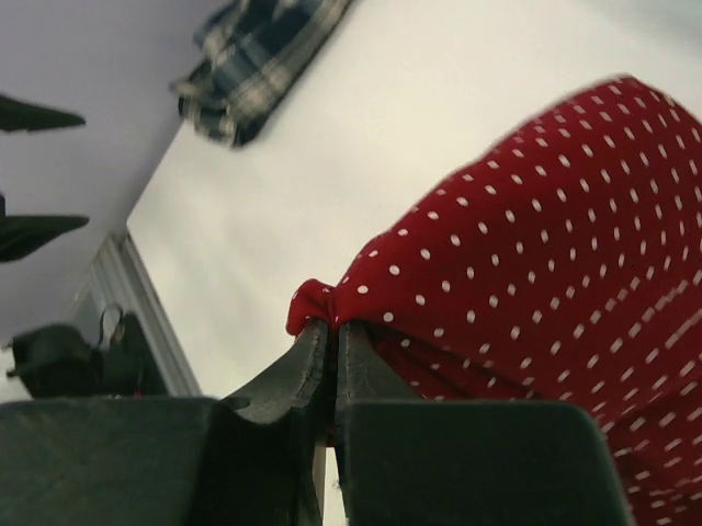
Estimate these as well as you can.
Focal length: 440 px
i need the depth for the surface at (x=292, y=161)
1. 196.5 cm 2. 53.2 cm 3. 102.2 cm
2
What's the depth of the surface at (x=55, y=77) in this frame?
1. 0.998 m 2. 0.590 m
2
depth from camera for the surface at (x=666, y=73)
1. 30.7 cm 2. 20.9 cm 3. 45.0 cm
1
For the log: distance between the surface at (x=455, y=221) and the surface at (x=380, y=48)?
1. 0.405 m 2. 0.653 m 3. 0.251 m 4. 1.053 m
1
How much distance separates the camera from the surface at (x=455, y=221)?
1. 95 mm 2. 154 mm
2
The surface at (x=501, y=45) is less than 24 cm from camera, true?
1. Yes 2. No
2
